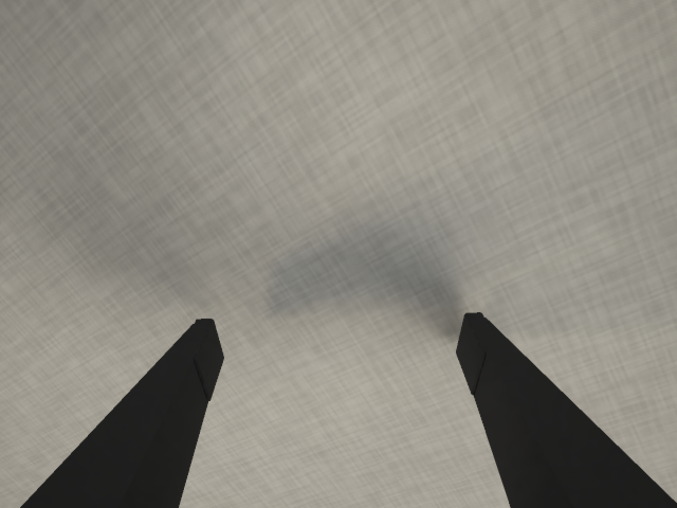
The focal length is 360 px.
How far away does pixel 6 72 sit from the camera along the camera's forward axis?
0.126 m

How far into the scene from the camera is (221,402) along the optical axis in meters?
0.166

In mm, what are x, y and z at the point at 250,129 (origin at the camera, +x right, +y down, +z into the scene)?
(-30, -43, 123)

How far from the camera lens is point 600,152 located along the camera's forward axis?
112 mm

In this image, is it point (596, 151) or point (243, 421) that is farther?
point (243, 421)

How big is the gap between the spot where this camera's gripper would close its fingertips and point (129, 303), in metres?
0.094

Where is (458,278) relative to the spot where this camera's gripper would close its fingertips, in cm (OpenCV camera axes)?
(4.4, -2.1, 0.1)

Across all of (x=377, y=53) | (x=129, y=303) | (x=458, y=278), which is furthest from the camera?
(x=129, y=303)

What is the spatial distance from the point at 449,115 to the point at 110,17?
0.115 meters

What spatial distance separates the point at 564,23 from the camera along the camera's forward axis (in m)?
0.102

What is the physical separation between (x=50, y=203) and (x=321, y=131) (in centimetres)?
11.3

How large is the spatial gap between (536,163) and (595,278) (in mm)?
47

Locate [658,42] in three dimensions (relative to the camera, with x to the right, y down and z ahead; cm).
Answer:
(9.1, -6.0, 10.1)

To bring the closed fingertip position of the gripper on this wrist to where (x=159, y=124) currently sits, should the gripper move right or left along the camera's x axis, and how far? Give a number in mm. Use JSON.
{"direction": "left", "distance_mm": 64}

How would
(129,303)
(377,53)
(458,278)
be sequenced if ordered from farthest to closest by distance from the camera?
(129,303) > (458,278) > (377,53)

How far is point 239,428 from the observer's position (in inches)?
6.69

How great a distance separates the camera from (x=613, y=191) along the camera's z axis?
115 millimetres

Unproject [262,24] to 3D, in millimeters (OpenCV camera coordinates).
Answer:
(-24, -72, 111)

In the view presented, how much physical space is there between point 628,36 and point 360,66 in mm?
77

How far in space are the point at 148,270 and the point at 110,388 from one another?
0.233ft

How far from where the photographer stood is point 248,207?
13.2 cm

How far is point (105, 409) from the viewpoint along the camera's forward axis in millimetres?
177

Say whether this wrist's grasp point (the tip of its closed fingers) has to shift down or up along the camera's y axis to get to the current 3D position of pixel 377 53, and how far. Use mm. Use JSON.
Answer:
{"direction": "up", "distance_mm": 92}

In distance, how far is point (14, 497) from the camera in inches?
8.30

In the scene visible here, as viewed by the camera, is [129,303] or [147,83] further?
[129,303]

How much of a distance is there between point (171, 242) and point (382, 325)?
0.090 meters
